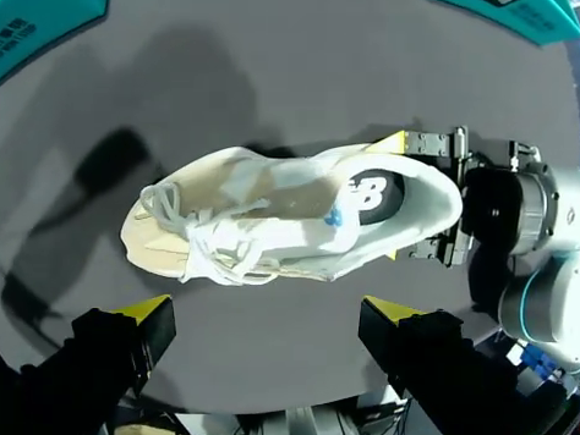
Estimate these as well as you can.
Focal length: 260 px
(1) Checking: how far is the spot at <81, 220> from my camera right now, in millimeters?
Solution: 236 mm.
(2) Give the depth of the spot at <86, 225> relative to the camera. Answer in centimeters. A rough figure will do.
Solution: 24 cm.
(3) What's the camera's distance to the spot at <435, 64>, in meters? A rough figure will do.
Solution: 0.24 m.
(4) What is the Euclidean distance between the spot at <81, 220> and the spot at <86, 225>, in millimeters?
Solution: 9 mm.
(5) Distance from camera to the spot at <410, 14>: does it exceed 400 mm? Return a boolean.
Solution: False
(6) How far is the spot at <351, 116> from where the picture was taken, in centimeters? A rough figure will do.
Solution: 25 cm.
